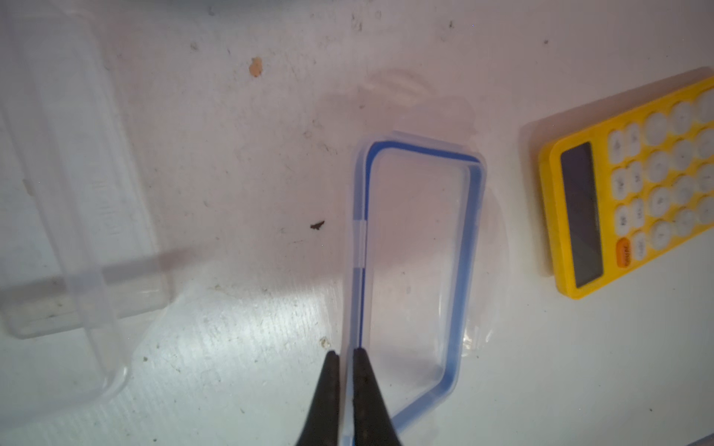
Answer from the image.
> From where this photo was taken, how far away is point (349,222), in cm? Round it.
13 cm
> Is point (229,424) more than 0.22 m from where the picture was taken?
no
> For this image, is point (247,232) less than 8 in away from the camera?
yes
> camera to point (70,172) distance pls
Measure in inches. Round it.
4 in
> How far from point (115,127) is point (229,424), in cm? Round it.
15 cm
